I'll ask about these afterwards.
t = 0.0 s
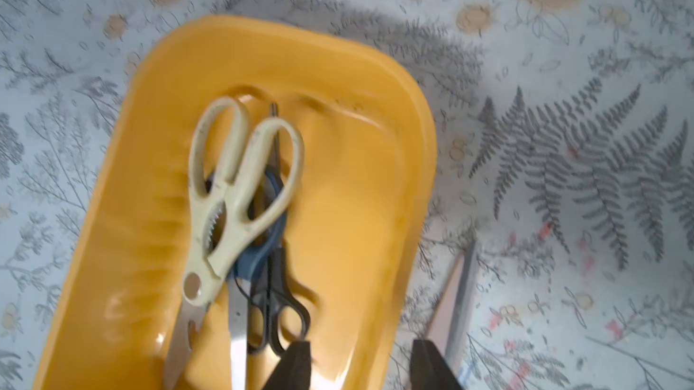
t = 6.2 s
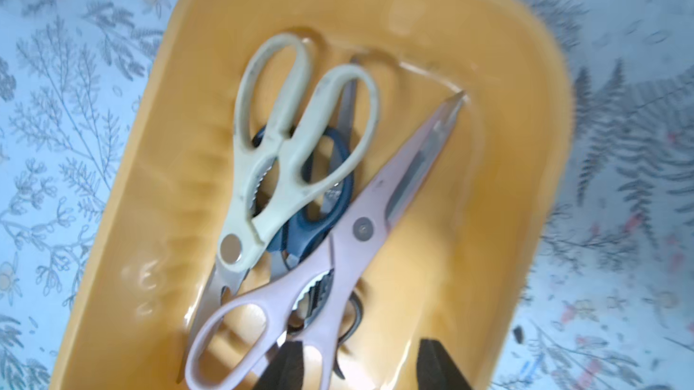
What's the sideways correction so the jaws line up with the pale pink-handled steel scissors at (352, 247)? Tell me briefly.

Roughly 0.5 centimetres left.

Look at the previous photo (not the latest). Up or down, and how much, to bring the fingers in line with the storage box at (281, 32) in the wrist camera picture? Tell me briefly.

7.7 centimetres up in the tool frame.

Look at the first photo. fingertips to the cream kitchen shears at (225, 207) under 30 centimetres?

Yep.

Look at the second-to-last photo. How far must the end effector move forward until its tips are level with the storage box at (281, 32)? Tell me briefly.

I'd say 10.7 centimetres.

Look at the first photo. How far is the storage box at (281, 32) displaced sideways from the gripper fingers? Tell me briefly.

Approximately 4.0 centimetres left.

